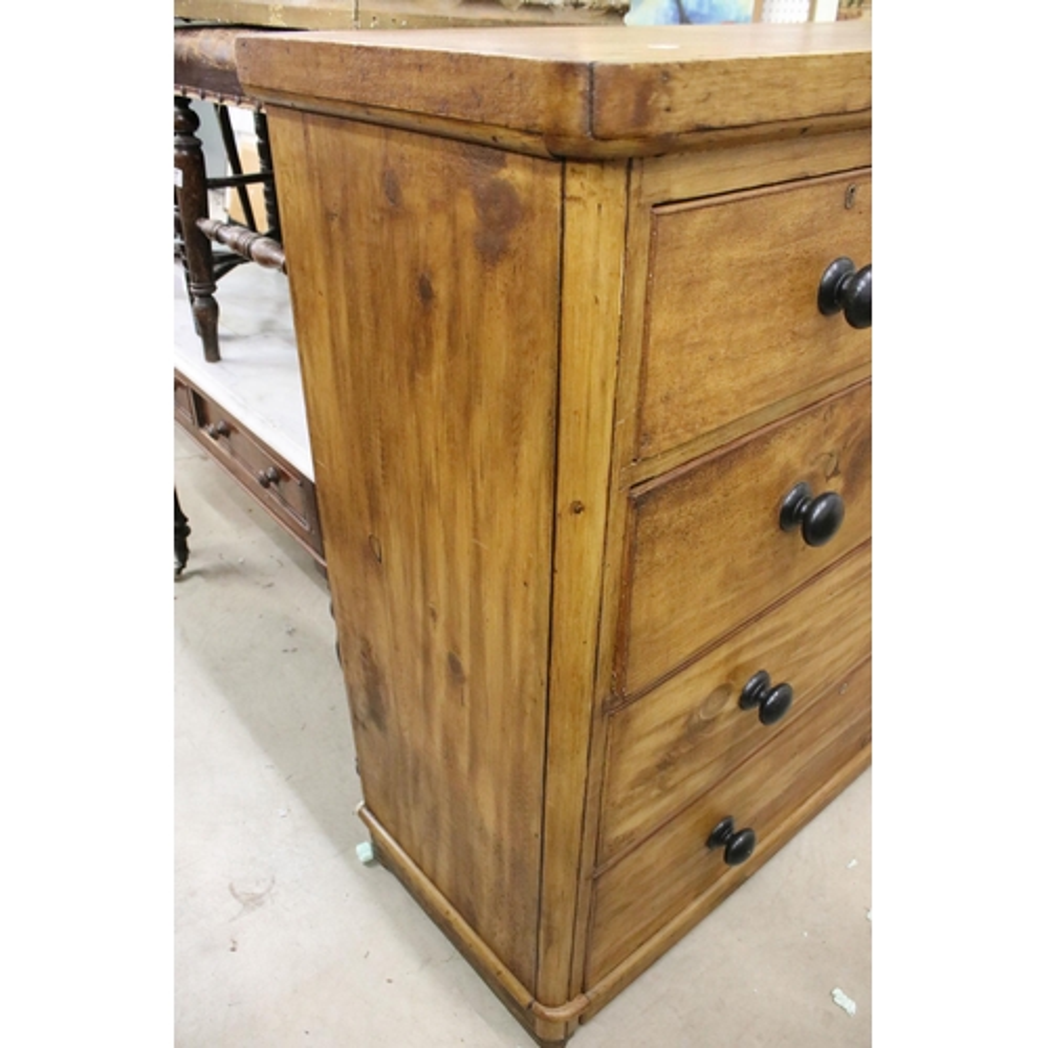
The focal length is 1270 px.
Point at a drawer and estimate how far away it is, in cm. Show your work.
Position in the image: (711, 709)
Endpoints: (598, 860), (870, 579)
Size in pixels = √((870 - 598)² + (860 - 579)²) = 391 px
True size ≈ 47.2 cm
Distance from the camera = focal length × true size / size in pixels = 1270 × 47.2 / 391 = 153.3 cm
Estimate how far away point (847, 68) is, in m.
1.09
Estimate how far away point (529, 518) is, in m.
1.21
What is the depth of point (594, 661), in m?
1.26
